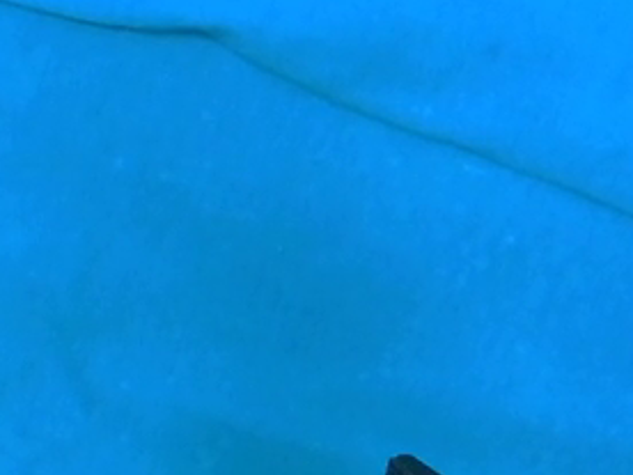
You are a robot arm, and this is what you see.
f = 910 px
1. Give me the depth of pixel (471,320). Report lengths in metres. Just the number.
0.220
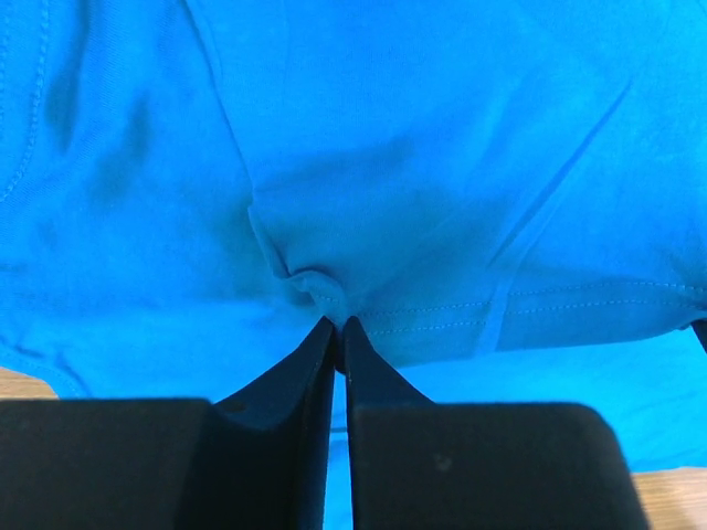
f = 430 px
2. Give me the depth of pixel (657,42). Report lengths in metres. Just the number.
0.141
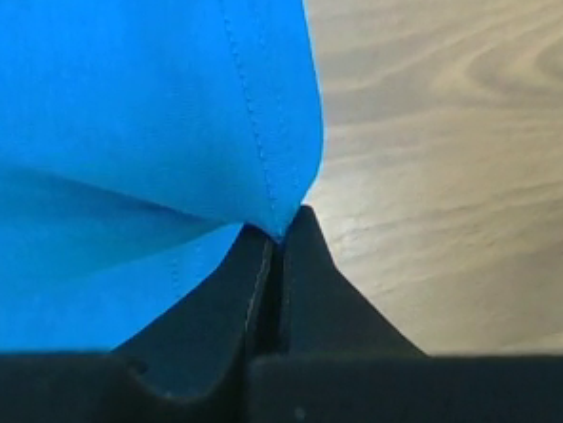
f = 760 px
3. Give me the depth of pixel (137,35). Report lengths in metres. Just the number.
0.170
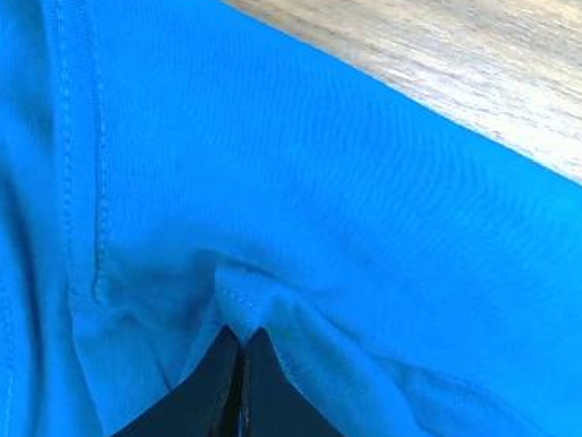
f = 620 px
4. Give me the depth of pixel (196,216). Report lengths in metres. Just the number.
0.150
